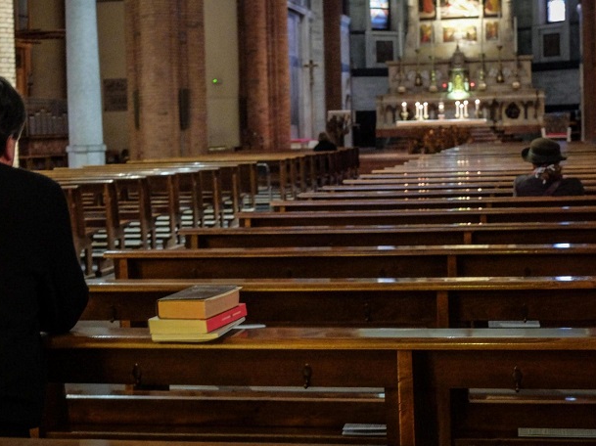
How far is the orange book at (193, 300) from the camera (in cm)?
281.6
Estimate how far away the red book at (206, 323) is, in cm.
284.2
